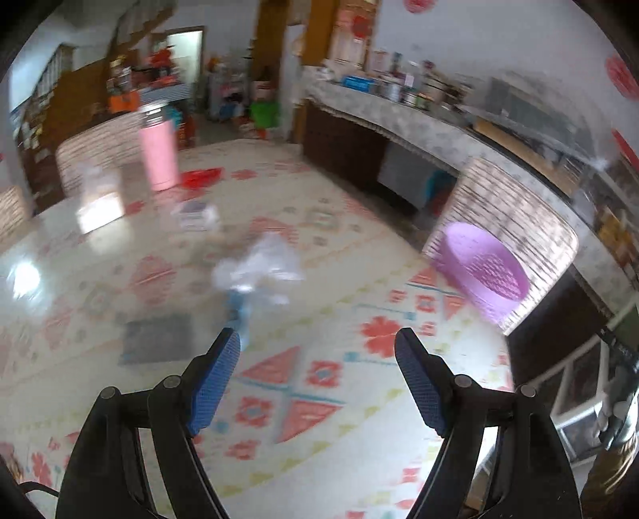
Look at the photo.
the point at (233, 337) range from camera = 0.109 m.
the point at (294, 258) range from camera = 0.334 m.
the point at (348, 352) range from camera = 0.251 m.
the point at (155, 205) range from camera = 0.384 m.
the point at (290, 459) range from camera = 0.167 m.
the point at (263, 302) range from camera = 0.280 m.
